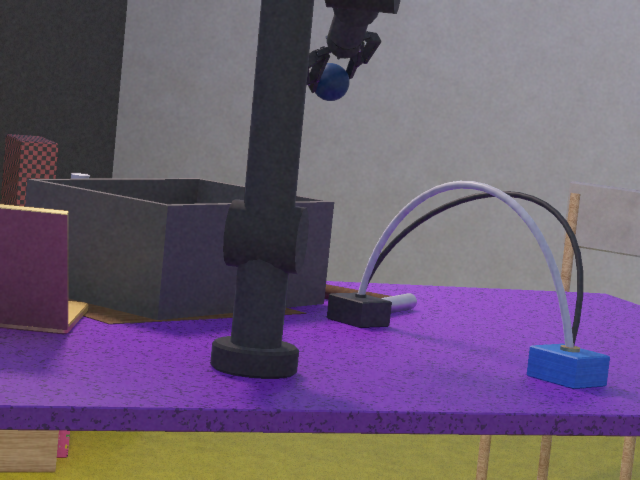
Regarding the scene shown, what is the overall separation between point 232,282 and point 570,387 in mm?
589

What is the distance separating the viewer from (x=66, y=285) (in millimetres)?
2363

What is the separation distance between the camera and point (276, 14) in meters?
2.209

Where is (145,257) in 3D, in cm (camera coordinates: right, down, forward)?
(-25.7, 2.6, 261.1)

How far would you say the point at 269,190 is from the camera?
224.2 cm

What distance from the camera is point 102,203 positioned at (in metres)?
2.662

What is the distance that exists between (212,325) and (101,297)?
0.184m

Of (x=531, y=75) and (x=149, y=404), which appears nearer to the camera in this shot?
(x=149, y=404)

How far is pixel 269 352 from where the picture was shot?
225.2 centimetres

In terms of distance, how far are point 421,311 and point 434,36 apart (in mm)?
3486

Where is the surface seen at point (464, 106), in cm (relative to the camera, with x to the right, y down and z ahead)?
(51.2, -47.3, 627.5)

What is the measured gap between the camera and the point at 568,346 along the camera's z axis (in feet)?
8.004

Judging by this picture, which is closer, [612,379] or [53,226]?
[53,226]

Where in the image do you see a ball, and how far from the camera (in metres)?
(333, 83), 2.614 metres

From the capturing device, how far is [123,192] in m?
2.918

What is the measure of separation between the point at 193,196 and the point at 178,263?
0.452m

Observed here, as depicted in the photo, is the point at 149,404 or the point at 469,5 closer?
the point at 149,404

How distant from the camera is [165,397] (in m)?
2.086
